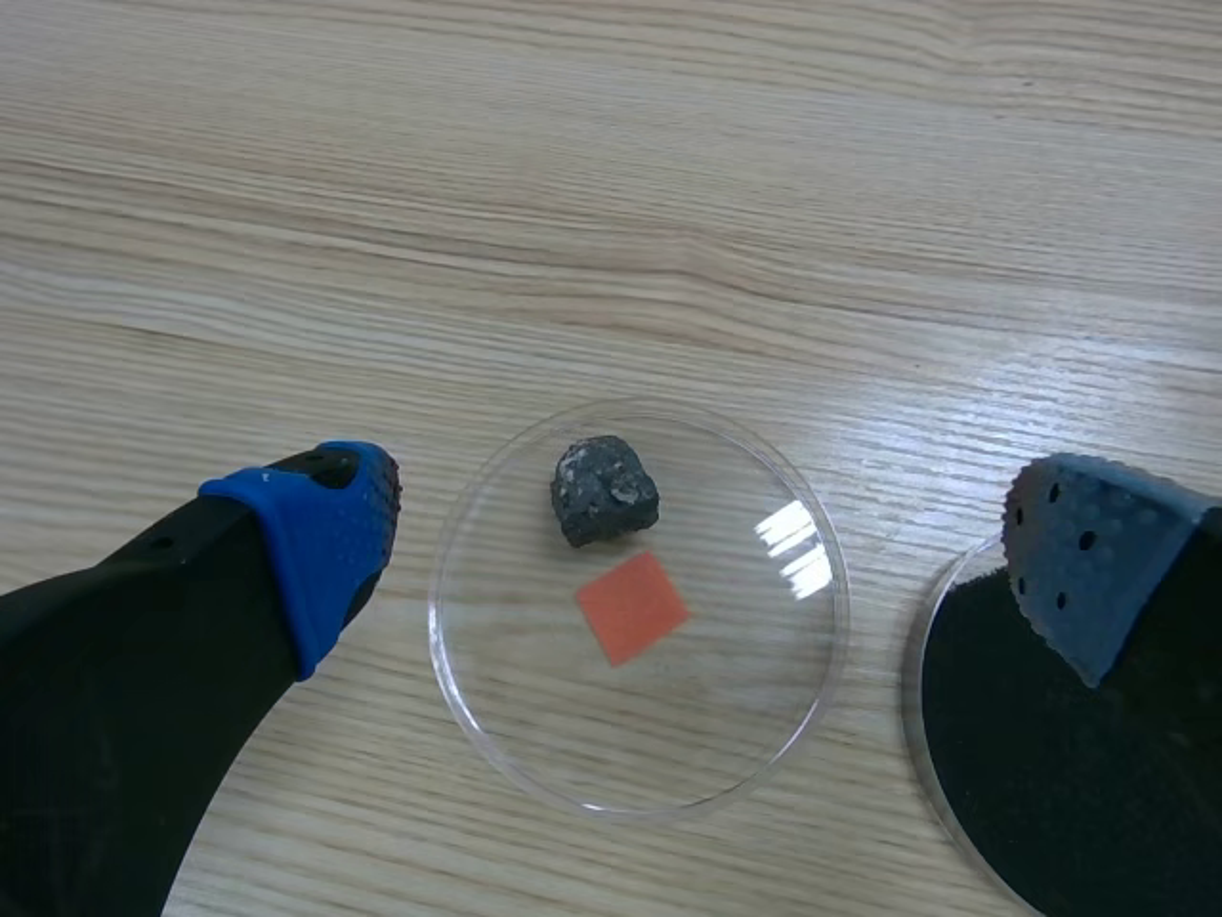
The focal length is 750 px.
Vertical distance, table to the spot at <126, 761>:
0.104 m
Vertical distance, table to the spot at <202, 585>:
0.097 m
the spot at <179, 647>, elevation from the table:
0.099 m
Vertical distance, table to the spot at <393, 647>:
0.000 m
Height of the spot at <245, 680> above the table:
0.086 m
